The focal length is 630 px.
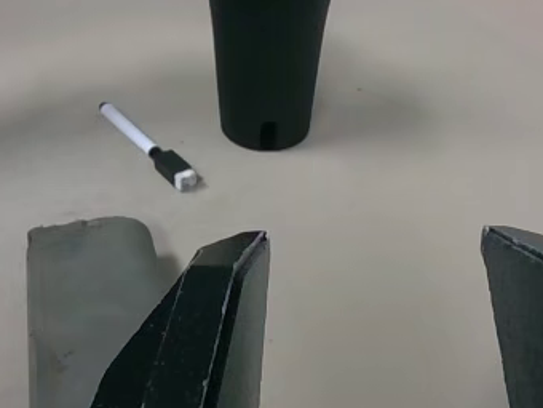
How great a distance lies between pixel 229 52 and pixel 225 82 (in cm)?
2.1

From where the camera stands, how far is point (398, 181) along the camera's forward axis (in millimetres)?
383

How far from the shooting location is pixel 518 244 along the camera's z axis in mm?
89

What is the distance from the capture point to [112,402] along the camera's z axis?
66 millimetres

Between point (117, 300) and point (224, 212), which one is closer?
point (117, 300)

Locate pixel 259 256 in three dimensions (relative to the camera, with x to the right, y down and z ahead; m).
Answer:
(-0.002, 0.007, 0.092)

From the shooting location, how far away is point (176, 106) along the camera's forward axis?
44.0 centimetres

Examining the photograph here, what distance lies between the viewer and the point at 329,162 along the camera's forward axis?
39.4 cm

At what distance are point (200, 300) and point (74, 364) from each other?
0.173 metres

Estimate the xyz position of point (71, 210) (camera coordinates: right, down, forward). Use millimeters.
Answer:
(-108, 3, 346)

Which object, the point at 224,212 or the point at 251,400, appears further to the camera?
the point at 224,212

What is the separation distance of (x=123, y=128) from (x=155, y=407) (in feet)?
1.179

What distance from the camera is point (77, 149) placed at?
0.392m

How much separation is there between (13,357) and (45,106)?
0.215 meters

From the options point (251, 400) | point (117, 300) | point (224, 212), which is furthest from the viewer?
point (224, 212)

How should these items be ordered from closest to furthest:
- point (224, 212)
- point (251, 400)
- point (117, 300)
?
point (251, 400) → point (117, 300) → point (224, 212)

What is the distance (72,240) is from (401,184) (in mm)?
194

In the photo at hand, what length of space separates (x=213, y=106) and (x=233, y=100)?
63mm

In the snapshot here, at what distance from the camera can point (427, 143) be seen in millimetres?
421

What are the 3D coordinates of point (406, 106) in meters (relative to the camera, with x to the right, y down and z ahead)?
(0.099, -0.072, 0.457)

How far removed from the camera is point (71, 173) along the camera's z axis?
372 millimetres

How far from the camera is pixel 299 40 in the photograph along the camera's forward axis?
356 mm
